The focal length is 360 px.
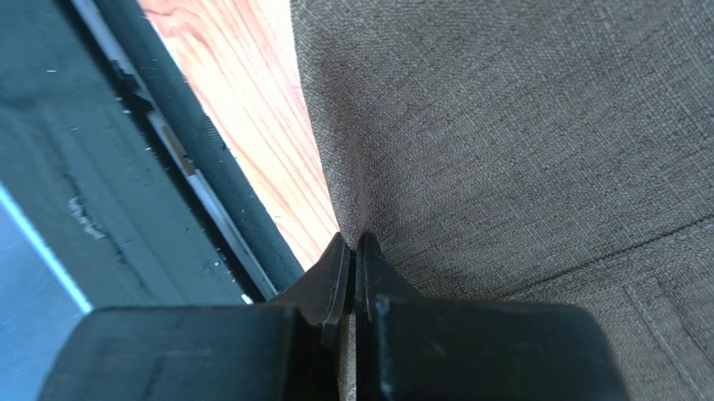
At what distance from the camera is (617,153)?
4.44 inches

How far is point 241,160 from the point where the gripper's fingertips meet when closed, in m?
0.063

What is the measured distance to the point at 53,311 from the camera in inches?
9.86

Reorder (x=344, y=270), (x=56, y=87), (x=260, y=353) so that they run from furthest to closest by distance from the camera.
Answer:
(x=56, y=87), (x=344, y=270), (x=260, y=353)

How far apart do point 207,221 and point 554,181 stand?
16.0 cm

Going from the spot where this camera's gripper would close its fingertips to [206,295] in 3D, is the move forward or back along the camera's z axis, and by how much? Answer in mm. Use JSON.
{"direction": "forward", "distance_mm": 49}

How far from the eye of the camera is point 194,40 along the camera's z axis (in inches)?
6.02

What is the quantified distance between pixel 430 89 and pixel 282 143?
6.7 centimetres

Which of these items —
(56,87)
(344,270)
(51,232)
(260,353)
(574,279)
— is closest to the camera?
(260,353)

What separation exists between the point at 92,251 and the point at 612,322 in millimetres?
263

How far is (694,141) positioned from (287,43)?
5.46 inches

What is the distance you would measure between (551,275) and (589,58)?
0.241 ft

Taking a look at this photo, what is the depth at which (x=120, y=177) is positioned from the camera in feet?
0.625

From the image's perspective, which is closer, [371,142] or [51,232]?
[371,142]

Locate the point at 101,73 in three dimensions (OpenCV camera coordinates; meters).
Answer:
(-0.123, -0.062, 0.175)

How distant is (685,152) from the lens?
0.351 ft

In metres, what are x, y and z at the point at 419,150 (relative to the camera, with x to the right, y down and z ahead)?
(0.024, -0.018, 0.130)

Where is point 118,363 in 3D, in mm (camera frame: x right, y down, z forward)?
(-20, 14, 31)

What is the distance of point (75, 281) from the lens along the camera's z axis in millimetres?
228

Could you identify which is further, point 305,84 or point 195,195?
point 195,195

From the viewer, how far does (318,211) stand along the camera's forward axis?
0.161 metres

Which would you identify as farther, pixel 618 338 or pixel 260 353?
pixel 618 338

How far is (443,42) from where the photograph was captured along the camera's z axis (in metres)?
0.116

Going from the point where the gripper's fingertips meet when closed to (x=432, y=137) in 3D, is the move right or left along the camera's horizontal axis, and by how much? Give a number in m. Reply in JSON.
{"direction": "right", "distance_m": 0.029}

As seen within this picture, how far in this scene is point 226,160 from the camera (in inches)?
7.12

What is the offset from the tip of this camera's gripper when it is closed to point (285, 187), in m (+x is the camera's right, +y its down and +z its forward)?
(-0.030, -0.023, 0.013)

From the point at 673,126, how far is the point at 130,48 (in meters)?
0.222
